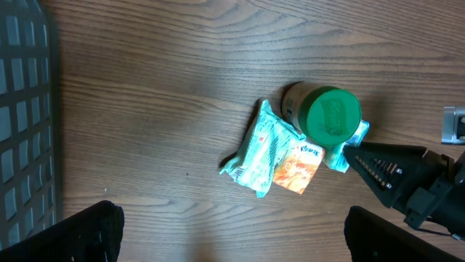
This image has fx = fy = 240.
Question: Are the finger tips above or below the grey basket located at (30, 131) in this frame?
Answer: The finger tips appear below the grey basket located at (30, 131) in the frame.

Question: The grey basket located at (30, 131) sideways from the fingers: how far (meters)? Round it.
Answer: About 0.19 meters to the left, I think.

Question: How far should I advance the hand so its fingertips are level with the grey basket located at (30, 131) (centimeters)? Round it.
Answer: Roughly 13 centimeters.

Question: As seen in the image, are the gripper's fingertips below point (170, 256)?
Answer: No.

